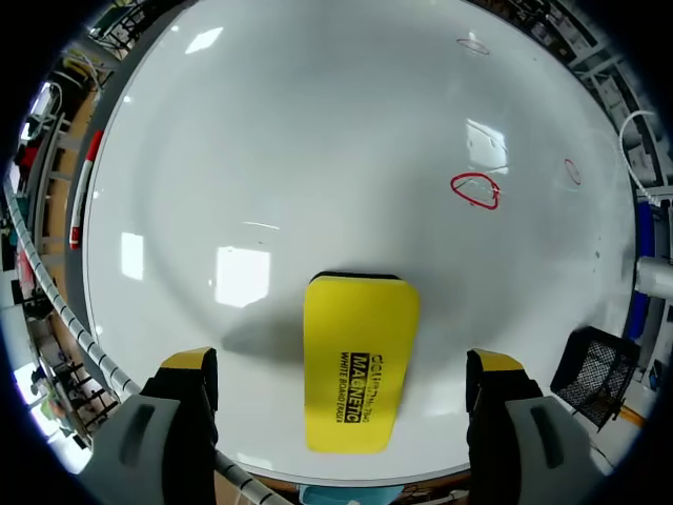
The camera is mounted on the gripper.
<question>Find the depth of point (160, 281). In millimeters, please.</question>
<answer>Approximately 113 millimeters</answer>
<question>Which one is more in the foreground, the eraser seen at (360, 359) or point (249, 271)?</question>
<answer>The eraser seen at (360, 359)</answer>
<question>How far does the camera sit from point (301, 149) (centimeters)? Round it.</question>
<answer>Approximately 11 centimeters</answer>
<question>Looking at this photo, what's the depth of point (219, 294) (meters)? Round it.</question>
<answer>Approximately 0.11 meters</answer>
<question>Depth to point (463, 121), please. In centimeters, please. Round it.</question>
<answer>Approximately 11 centimeters</answer>
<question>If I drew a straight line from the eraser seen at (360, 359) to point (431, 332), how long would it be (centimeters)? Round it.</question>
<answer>Approximately 5 centimeters</answer>
